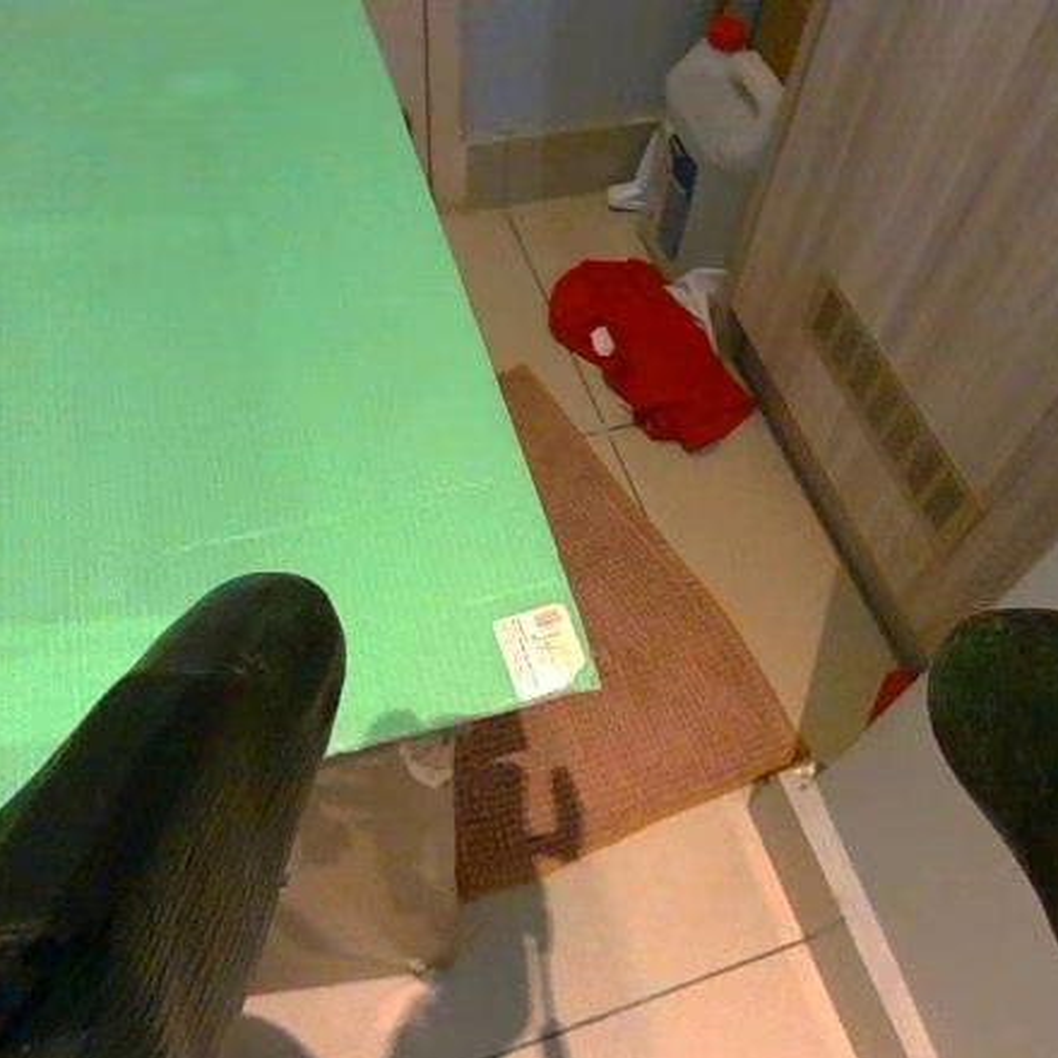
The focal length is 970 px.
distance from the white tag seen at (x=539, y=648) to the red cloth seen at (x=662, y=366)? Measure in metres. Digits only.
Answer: 0.781
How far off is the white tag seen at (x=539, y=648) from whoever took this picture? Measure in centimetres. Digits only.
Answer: 30.2
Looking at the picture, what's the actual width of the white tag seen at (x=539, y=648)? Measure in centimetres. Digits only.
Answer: 2.4
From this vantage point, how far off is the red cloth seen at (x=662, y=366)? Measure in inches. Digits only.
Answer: 40.8
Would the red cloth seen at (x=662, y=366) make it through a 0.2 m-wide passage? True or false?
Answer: true
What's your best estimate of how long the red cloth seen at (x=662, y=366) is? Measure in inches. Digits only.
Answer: 10.1
